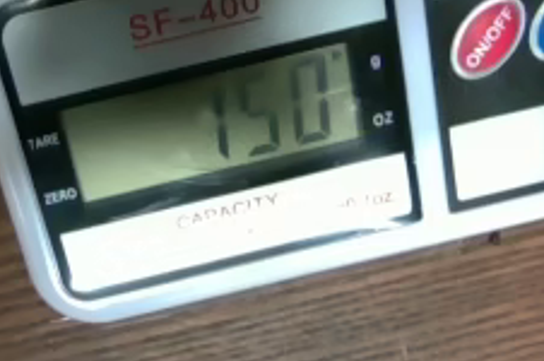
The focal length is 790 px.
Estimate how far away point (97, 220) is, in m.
0.144
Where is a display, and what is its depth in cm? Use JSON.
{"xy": [256, 114], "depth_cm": 13.9}
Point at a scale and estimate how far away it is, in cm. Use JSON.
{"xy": [352, 44], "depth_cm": 13.7}
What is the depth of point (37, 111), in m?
0.136
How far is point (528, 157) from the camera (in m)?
0.146
